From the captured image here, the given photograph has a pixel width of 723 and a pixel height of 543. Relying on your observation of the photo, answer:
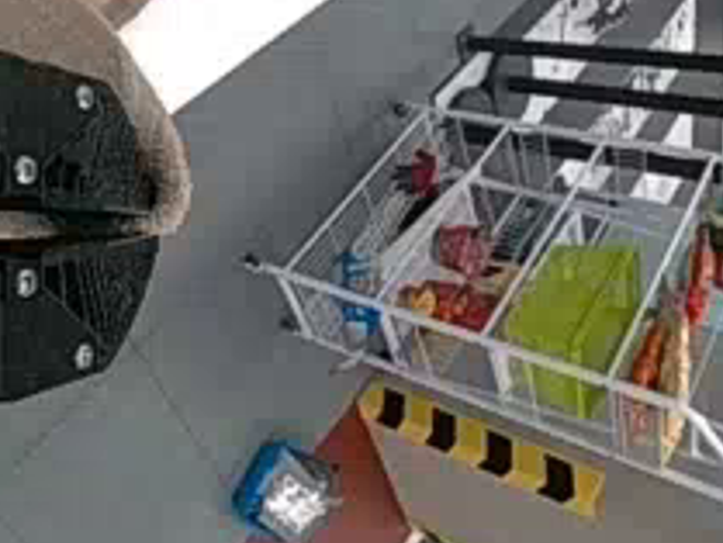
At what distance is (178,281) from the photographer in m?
1.729

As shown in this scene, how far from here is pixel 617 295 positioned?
162.6 cm

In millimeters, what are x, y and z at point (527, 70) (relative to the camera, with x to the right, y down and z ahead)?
(642, -774, 2818)

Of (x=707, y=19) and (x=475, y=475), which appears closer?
(x=475, y=475)

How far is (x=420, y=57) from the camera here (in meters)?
2.247

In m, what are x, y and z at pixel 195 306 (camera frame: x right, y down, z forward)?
(-0.383, 0.078, 1.786)

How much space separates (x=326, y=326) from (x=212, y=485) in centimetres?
50.9

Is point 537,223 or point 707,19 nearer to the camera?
point 537,223

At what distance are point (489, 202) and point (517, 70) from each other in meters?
0.580

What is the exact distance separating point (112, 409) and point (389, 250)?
825 millimetres

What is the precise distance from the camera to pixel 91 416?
164.0cm

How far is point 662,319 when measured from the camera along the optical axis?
150.3 cm

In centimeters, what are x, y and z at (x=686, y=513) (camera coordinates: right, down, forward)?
(82.7, 61.5, 189.3)

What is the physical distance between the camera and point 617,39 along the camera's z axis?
3.438 m

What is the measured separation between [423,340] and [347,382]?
585 mm

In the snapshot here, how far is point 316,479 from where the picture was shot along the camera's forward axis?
2.164 meters

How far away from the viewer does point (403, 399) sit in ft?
7.870

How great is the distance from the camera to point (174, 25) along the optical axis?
596 mm

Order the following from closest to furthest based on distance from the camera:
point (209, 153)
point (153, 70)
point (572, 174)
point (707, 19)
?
point (153, 70), point (209, 153), point (572, 174), point (707, 19)

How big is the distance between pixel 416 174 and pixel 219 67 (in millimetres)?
1474

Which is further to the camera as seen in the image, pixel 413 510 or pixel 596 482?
pixel 413 510

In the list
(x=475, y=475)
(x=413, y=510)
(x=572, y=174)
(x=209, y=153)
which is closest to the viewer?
(x=209, y=153)

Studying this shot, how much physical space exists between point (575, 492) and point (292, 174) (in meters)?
1.141
